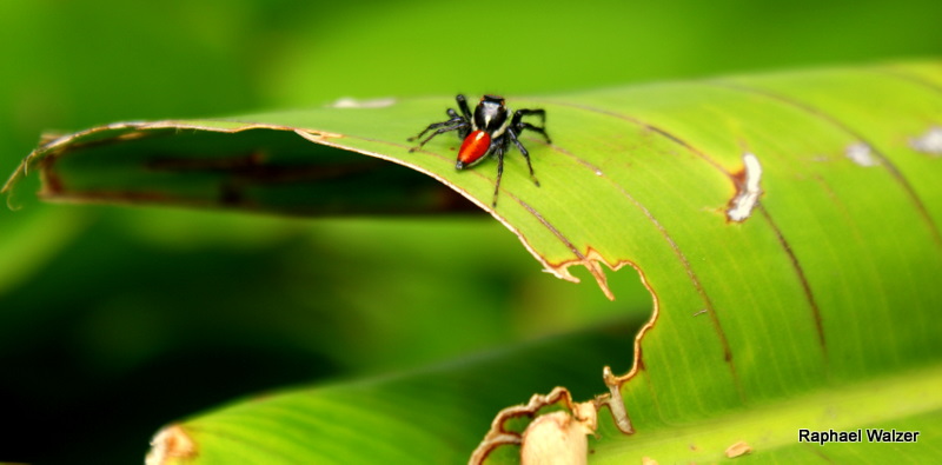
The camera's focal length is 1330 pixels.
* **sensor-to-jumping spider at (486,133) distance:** 12 cm
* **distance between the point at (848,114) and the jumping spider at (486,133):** 4 cm
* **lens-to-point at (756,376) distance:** 11 cm
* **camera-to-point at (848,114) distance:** 14 cm
